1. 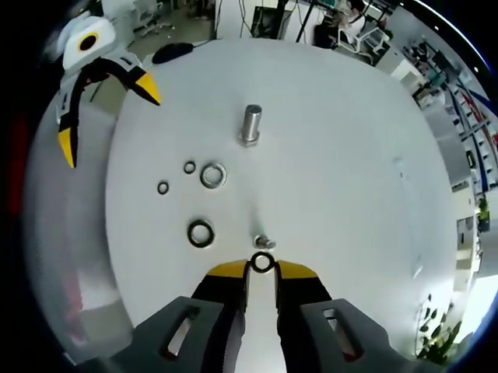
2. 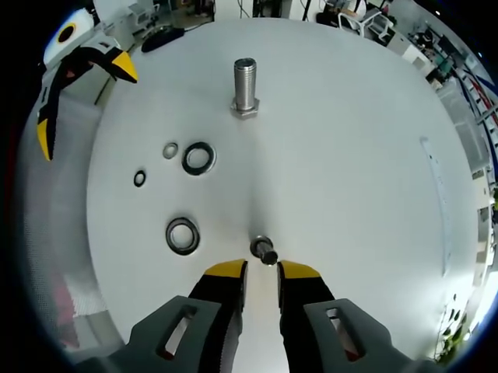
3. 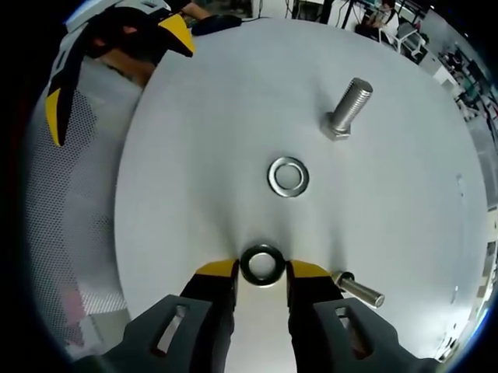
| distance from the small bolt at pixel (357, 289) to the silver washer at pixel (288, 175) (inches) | 4 |
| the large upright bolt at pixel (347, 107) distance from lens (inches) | 4 |
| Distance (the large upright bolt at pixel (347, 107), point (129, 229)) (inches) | 9 |
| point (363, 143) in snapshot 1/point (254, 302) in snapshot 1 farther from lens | point (363, 143) in snapshot 1 |
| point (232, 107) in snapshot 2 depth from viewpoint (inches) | 7 |
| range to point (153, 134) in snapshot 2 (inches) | 6 |
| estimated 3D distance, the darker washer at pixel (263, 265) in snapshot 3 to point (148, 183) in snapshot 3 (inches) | 5 |
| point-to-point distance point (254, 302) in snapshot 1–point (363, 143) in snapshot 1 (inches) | 13 |
